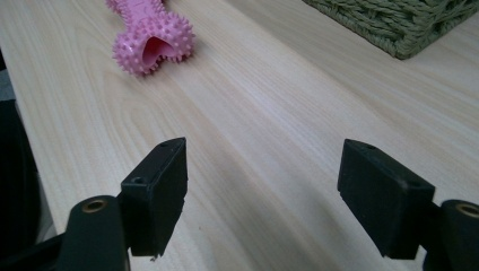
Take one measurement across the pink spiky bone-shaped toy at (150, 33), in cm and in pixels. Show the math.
Physical size ≈ 5.2 cm
Edge pixels: (116, 38), (191, 28)
Apparent size = √((191 − 116)² + (38 − 28)²) = 76 px
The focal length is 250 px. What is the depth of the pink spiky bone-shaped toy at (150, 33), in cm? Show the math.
Depth = focal length × physical size / apparent size = 250 × 5.2 / 76 = 17.1 cm
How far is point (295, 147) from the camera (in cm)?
13.9
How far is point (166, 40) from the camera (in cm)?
16.5
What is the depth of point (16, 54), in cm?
22.7
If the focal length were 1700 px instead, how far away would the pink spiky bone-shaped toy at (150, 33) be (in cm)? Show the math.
Depth = focal length × physical size / apparent size = 1700 × 5.2 / 76 = 116.3 cm
